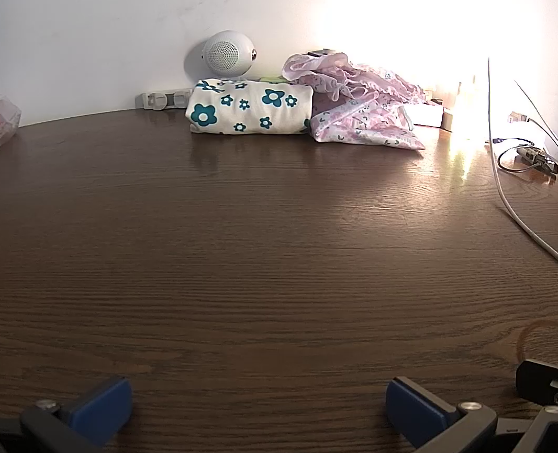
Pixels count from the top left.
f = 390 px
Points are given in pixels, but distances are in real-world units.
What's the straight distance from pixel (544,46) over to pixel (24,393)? Roughly 957 mm
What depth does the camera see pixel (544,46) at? Roughly 634 mm
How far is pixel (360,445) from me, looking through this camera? Roughly 136 mm
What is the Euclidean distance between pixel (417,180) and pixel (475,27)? Roughly 483 mm
